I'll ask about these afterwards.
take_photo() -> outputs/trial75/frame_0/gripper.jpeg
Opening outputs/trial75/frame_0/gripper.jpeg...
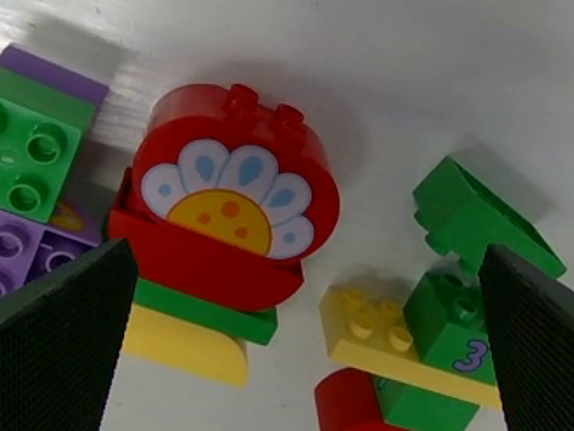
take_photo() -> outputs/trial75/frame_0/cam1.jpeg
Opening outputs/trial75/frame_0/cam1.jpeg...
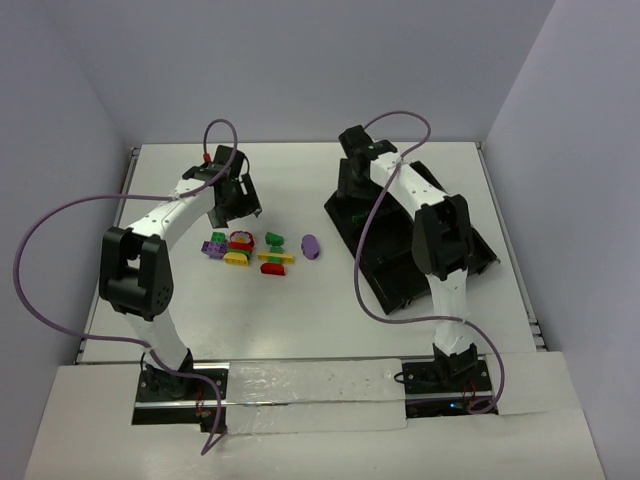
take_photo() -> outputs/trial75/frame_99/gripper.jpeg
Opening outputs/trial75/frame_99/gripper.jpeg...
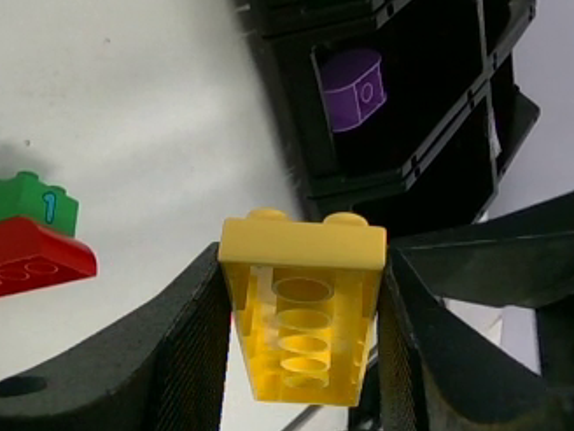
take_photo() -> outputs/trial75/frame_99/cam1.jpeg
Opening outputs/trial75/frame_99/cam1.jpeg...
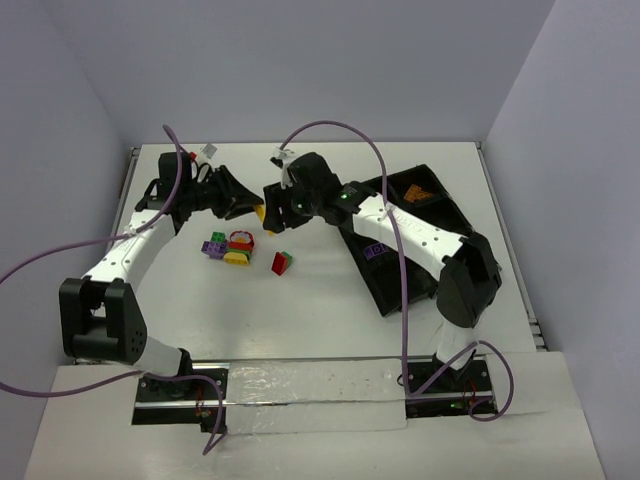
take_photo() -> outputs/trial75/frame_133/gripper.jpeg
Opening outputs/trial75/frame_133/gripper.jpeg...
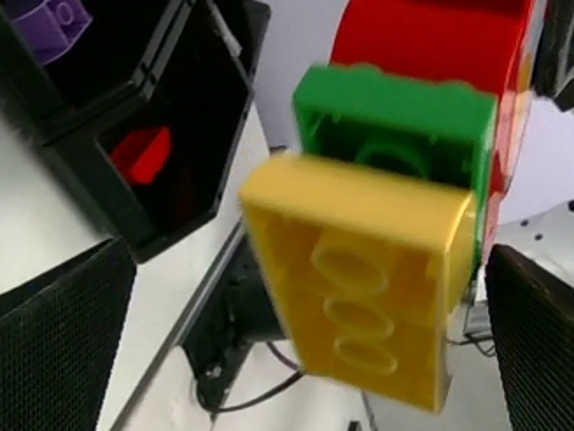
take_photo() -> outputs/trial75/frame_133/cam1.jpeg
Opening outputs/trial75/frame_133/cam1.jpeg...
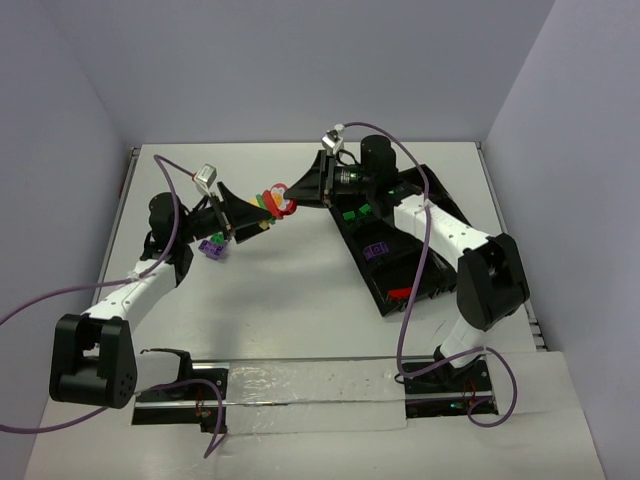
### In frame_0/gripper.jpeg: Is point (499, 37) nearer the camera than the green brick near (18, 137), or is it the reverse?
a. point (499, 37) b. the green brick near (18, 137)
b

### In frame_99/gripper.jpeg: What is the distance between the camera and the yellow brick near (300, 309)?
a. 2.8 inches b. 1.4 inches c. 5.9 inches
c

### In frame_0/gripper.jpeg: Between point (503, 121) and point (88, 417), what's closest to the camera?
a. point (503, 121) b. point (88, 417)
b

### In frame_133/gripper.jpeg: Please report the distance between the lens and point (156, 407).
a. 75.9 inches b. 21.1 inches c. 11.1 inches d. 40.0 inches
b

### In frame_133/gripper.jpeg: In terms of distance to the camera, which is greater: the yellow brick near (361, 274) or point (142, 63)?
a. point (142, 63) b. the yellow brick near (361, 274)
a

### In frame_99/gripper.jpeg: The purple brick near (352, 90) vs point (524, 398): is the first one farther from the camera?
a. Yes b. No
a

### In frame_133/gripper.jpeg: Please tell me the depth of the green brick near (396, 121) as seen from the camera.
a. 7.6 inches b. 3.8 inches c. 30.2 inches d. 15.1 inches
b

